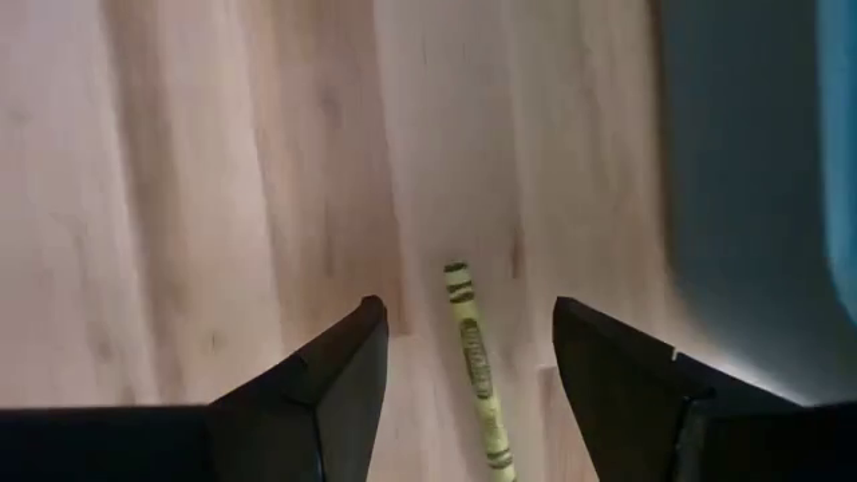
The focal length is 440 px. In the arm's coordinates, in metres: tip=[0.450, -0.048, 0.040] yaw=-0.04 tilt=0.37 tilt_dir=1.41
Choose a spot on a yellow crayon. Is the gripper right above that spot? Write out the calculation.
Yellow crayon: pixel (476, 362)
Where the gripper would land: (461, 295)
Gap right in the image ≈ 0.005 m
Gap up in the image ≈ -0.023 m
Image right, in the arm's axes = (cos(yaw), sin(yaw)) = (cos(-0.04), sin(-0.04)) = (0.999, -0.040)
Image up, in the arm's axes = (-sin(yaw), cos(yaw)) = (0.040, 0.999)
Move = gap right × image right + gap up × image up = 0.005 × (0.999, -0.040) + (-0.023) × (0.040, 0.999) = (0.004, -0.023) m
Target = tip + move = (0.450, -0.048) + (0.004, -0.023) = (0.454, -0.071) m
Distance to move = √(0.004² + (-0.023)²) = 0.023 m
Lined up (within 0.02 m)? 0.023 ≥ 0.02, so no
